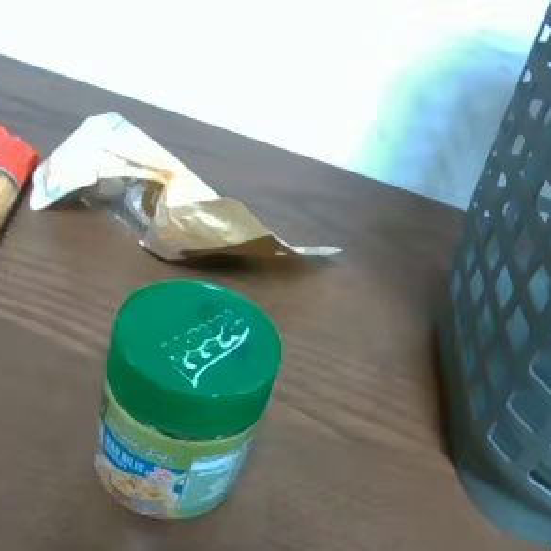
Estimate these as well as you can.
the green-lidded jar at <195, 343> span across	0.059 metres
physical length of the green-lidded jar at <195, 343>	0.100 metres
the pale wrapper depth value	0.407 metres
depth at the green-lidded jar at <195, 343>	0.227 metres
